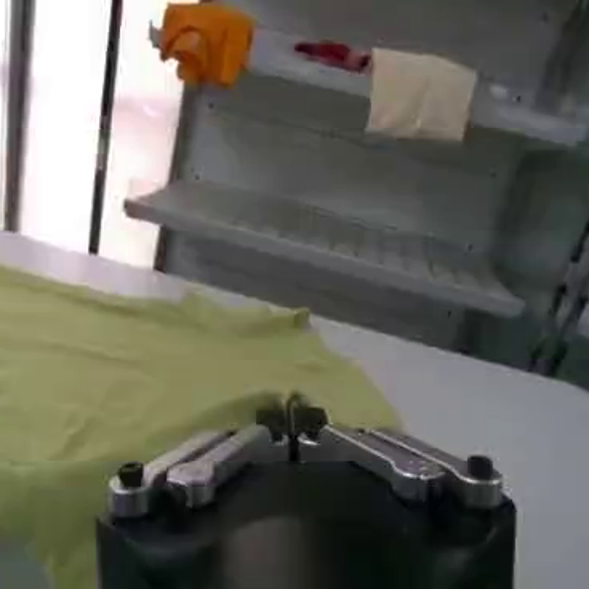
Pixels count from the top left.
Is the cloth near x=423, y=87 more than 0.5 meters wide, edge to edge? (Y/N) Answer: N
the depth at the cloth near x=423, y=87? In m, please. Answer: 1.021 meters
